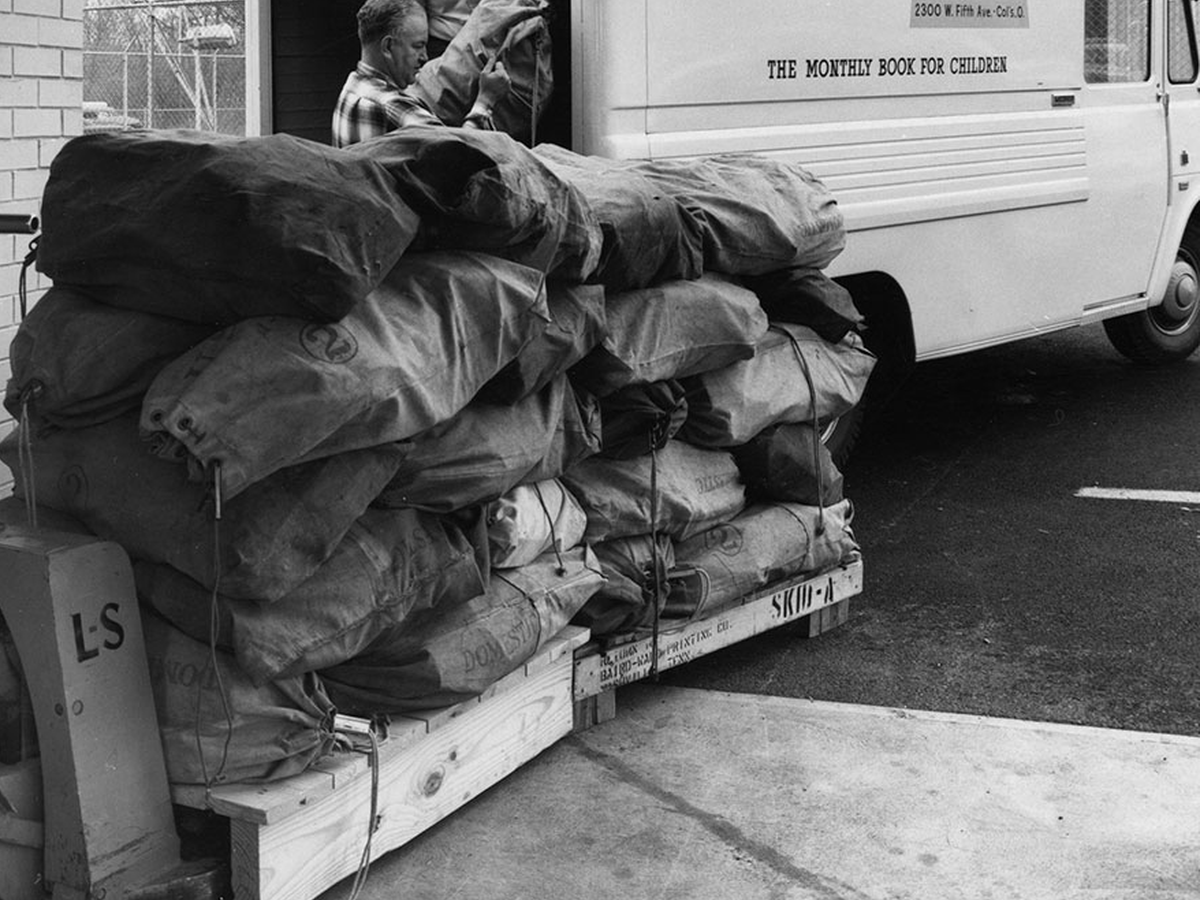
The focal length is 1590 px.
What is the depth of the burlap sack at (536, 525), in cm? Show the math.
Opposite edges: (489, 546), (585, 514)
Physical size ≈ 24.6 cm
Apparent size = sqrt((585 - 489)^2 + (546 - 514)^2) = 101 px
Distance = focal length * physical size / apparent size = 1590 * 24.6 / 101 = 387.3 cm
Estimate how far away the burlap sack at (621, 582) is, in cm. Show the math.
Opposite edges: (625, 539), (625, 634)
Physical size ≈ 25.2 cm
Apparent size = 634 - 539 = 95 px
Distance = focal length * physical size / apparent size = 1590 * 25.2 / 95 = 421.8 cm
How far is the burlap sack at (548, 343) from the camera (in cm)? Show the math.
Opposite edges: (590, 284), (509, 404)
Physical size ≈ 34.7 cm
Apparent size = sqrt((590 - 509)^2 + (404 - 284)^2) = 145 px
Distance = focal length * physical size / apparent size = 1590 * 34.7 / 145 = 380.5 cm
